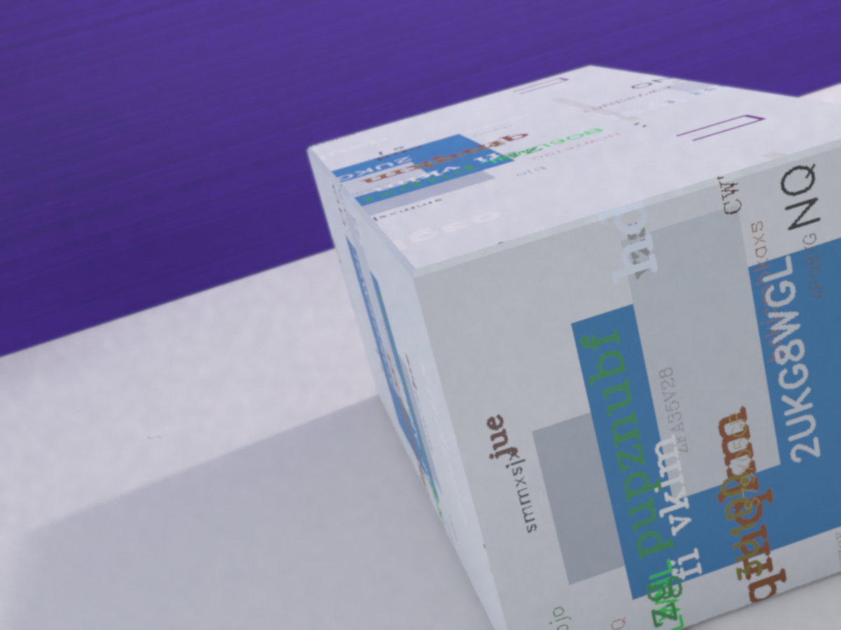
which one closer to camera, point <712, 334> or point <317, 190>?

Point <712, 334>, it seems.

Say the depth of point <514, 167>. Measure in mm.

177 millimetres from the camera.

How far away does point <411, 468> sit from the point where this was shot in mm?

231 millimetres.

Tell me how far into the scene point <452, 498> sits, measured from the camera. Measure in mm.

Around 172 millimetres.

